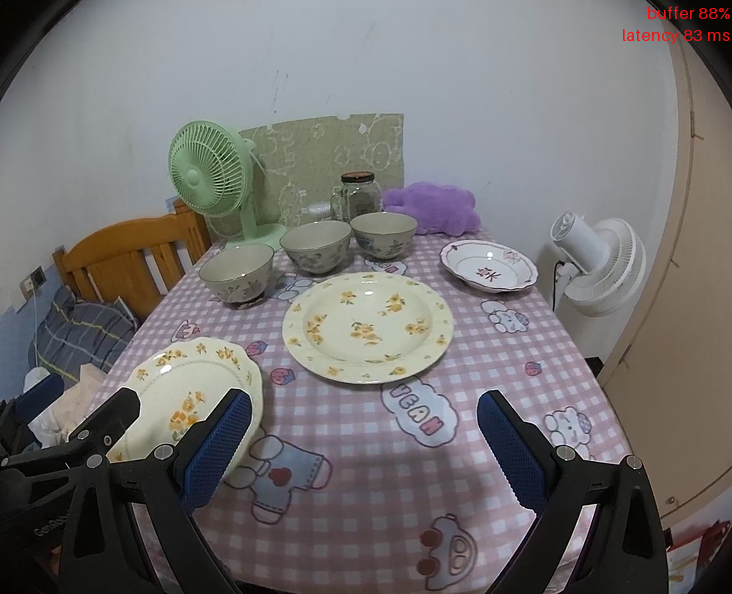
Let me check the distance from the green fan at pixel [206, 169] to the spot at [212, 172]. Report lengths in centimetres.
1.6
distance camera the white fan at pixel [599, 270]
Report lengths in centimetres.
51.2
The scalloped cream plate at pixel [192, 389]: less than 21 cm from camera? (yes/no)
No.
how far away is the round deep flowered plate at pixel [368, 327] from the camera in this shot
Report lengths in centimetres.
36.5
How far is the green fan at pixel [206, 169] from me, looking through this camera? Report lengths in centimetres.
40.6
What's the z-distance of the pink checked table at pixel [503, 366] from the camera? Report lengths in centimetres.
30.2
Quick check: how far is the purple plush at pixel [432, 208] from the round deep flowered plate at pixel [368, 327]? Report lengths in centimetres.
35.7
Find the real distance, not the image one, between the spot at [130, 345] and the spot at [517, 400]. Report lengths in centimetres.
57.6
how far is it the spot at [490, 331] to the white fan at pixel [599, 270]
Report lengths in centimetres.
46.1
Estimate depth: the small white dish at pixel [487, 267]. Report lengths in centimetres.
47.3
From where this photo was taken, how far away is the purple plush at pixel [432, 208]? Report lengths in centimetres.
57.7
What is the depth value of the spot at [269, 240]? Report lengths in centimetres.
59.2
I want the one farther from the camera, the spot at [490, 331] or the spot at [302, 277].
spot at [302, 277]
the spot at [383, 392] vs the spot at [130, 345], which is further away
spot at [130, 345]
